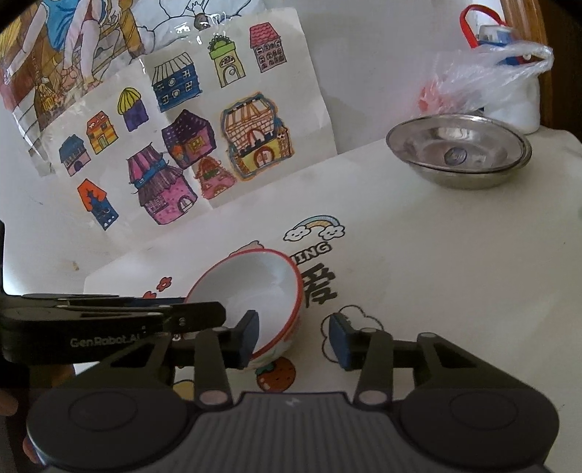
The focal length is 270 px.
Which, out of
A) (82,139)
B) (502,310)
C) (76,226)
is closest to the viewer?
(502,310)

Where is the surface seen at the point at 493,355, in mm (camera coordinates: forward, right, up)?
(112, 116, -66)

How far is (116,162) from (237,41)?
215mm

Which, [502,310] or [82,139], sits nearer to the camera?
[502,310]

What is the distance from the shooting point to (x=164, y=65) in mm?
250

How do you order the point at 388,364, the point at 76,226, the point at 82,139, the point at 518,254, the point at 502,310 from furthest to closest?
the point at 76,226, the point at 82,139, the point at 518,254, the point at 502,310, the point at 388,364

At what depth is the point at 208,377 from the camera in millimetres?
62

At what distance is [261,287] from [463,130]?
0.300m

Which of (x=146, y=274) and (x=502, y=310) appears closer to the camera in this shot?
(x=502, y=310)

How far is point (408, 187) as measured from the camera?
0.257m

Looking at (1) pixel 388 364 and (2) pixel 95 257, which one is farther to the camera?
(2) pixel 95 257

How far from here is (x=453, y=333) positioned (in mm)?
134

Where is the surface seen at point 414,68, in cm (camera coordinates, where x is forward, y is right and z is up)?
(31.8, 18.3, 25.5)

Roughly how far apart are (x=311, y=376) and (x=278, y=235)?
149mm

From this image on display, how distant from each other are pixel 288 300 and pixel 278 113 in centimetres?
25.4

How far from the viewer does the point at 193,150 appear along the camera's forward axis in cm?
31.7

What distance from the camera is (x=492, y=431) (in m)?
0.033

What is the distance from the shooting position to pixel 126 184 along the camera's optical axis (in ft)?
1.031

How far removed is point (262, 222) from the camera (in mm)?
297

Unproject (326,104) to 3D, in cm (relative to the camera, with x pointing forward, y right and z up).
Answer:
(32.9, 4.6, 17.6)

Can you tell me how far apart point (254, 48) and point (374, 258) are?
0.276 m

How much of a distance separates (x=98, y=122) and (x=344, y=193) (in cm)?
31.9

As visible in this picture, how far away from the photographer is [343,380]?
5.49 inches
